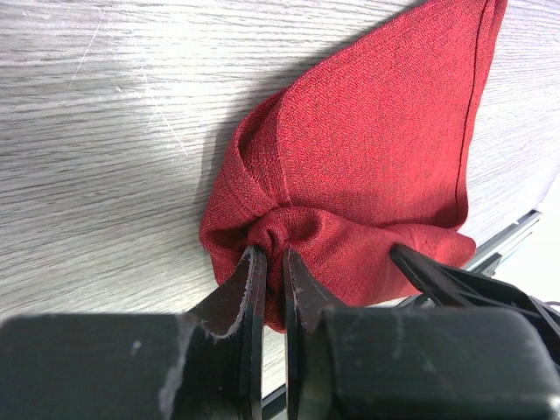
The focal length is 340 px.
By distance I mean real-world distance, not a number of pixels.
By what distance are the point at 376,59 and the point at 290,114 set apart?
5.5 centimetres

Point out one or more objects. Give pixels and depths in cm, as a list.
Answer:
- napkin [376,149]: 19.0 cm

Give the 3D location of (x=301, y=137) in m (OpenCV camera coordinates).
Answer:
(0.009, -0.033, 0.152)

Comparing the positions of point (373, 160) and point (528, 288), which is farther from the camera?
point (528, 288)

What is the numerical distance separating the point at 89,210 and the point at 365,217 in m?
0.15

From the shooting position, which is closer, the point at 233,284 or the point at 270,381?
the point at 233,284

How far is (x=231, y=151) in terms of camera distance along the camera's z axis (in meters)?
0.13

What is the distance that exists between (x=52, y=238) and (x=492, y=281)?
8.63 inches

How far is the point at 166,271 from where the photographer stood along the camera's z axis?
5.60 inches

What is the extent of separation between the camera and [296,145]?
0.497 feet

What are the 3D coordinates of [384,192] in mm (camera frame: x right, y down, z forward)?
(64, -12, 213)

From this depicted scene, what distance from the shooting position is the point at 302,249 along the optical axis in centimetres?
15.8

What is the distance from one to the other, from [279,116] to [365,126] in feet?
0.20

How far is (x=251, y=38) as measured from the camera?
11.8 cm

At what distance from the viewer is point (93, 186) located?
4.23 inches

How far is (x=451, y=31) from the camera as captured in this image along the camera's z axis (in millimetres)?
188

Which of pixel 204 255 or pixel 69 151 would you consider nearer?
pixel 69 151

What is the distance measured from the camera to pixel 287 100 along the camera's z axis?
0.450 ft
